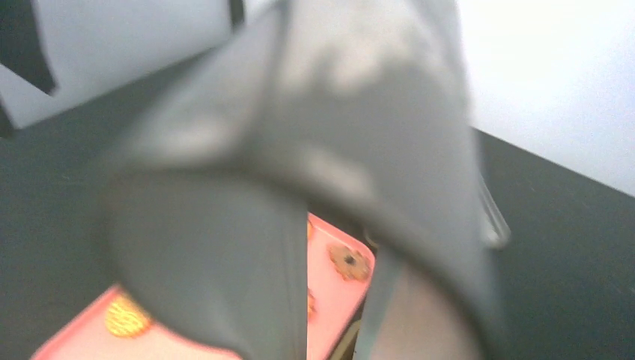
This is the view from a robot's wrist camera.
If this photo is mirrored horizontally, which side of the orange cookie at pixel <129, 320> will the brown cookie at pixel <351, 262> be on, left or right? left
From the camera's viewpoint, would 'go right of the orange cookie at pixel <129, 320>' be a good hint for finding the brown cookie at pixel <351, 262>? yes
